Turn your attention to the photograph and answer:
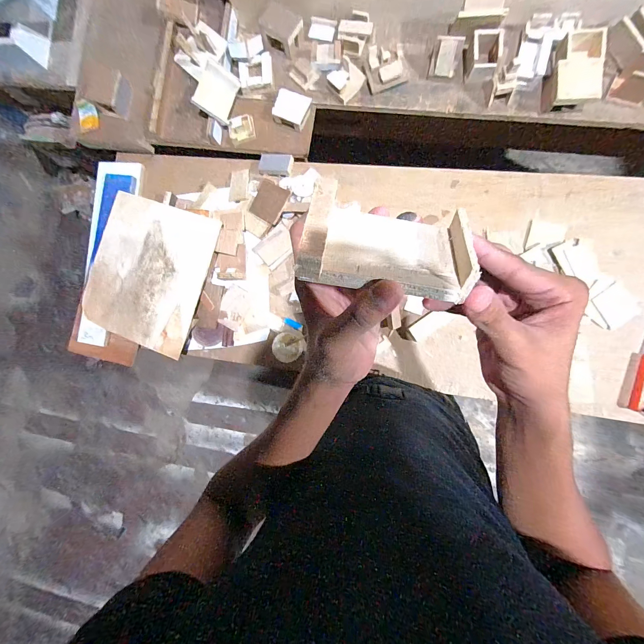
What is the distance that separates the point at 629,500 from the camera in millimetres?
1236

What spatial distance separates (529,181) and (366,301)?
0.732 m

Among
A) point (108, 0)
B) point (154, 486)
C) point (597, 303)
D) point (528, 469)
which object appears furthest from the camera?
point (154, 486)

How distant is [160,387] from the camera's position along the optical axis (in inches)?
62.59

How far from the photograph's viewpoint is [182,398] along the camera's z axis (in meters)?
1.579

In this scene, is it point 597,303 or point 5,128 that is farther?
point 5,128

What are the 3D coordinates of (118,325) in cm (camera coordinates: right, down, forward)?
(-51.1, 1.0, 75.6)

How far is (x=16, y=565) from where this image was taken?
59.61 inches

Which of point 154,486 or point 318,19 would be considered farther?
point 154,486

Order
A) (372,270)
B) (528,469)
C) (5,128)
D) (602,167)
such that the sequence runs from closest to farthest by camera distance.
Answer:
(372,270), (528,469), (5,128), (602,167)

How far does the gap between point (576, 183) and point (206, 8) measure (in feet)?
3.257

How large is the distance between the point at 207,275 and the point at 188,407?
1098mm

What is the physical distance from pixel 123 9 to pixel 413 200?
0.918 metres

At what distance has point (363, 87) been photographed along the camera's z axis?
28.08 inches

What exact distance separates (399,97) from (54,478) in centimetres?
227.6

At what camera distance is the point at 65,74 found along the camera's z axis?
0.852 metres

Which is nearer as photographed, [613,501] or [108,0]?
[108,0]

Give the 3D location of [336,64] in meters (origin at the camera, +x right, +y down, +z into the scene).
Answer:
(0.034, -0.610, 0.713)

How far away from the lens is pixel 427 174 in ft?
2.328

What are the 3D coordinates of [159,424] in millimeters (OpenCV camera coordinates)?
(-841, 528, 1557)

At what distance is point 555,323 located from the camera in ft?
0.682

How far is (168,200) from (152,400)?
1191 millimetres

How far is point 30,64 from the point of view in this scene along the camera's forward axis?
80.7 cm
